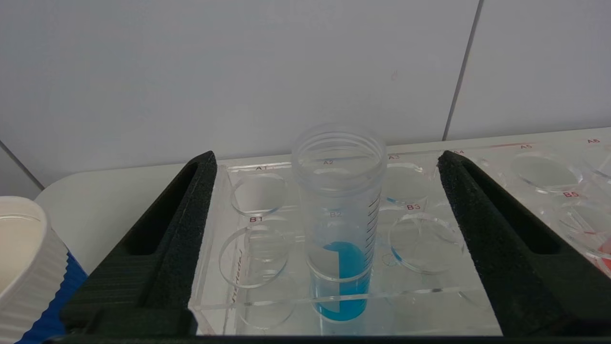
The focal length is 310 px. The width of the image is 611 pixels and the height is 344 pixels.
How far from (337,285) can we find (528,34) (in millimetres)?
247

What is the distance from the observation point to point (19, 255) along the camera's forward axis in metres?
0.152

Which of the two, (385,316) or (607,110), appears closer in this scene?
(385,316)

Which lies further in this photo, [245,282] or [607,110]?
[607,110]

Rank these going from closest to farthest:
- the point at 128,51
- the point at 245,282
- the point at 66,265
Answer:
1. the point at 66,265
2. the point at 245,282
3. the point at 128,51

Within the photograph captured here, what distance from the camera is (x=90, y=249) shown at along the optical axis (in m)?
0.235

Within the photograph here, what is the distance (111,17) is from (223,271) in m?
0.194

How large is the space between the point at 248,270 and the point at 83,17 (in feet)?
0.691

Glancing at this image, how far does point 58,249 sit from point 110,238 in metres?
0.123

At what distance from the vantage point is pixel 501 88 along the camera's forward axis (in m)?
0.268

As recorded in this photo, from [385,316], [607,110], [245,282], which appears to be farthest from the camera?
[607,110]

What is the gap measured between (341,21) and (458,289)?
19.7cm

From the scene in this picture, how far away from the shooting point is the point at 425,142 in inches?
11.80

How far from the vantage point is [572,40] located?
0.800 ft

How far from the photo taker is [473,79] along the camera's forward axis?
0.261 meters

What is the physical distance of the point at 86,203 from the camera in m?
0.271

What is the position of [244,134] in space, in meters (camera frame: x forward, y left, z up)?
(0.287, 0.057, 0.035)

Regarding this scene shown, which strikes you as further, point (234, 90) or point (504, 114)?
point (504, 114)

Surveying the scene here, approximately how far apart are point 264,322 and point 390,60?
0.211m

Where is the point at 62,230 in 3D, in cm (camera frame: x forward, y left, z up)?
(25.0, 20.0, -4.8)

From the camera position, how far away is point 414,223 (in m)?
0.208

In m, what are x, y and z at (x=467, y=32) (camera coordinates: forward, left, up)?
(0.234, -0.123, 0.106)

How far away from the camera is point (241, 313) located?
0.197 meters
